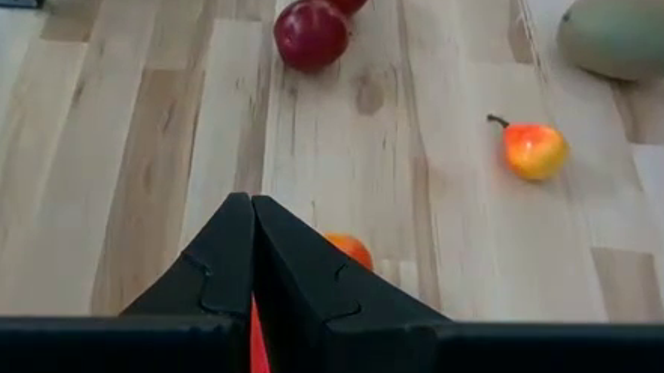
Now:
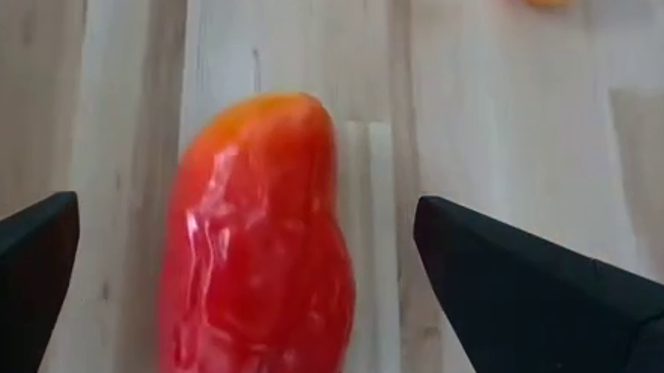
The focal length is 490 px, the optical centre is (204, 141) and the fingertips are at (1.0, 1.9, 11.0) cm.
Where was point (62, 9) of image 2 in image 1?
[174, 164]
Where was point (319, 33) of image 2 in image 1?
[360, 192]
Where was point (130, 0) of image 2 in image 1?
[222, 161]
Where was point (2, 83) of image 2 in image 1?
[128, 215]
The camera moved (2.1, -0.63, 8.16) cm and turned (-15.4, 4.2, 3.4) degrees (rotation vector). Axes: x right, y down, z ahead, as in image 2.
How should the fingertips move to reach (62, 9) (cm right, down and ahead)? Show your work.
Match in image 1: (174, 164)
Lens distortion: small
Without the rotation = (174, 164) rotated by (15.4, -4.2, -3.4) degrees = (134, 33)
Shift in x = 134 - 62 = 72 px
Pixels from centre = 134 - 204 = -70 px
Depth = (focal length * move right - pixels from centre * move ahead) / shift = (490 * 2.1 - (-70) * 8.16) / 72 = (1029 - (-571.2)) / 72 = 1600.2 / 72 = 22.2 cm
Right of the camera = (x - centre x) * depth / focal length = (62 - 204) * 22.2 / 490 = -6.4 cm
Down from the camera = (y - centre y) * depth / focal length = (9 - 141) * 22.2 / 490 = -6.0 cm
From the fingertips = (right, down, depth) - fingertips = (-6.4, -6.0, 22.2) - (1.0, 1.9, 11.0) = (-7.4, -7.9, 11.2) cm
Would the fingertips close on that exact spot? no
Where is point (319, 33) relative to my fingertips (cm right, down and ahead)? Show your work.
Match in image 1: (360, 192)
Lens distortion: small, but the shift is too small to rely on once the turn is undone
Depth by eye ≈ 21.8 cm
Right of the camera = (x - centre x) * depth / focal length = (319 - 204) * 21.8 / 490 = 5.1 cm
Down from the camera = (y - centre y) * depth / focal length = (33 - 141) * 21.8 / 490 = -4.8 cm
From the fingertips = (right, down, depth) - fingertips = (5.1, -4.8, 21.8) - (1.0, 1.9, 11.0) = (4.1, -6.7, 10.8) cm
Would the fingertips close on that exact spot? no
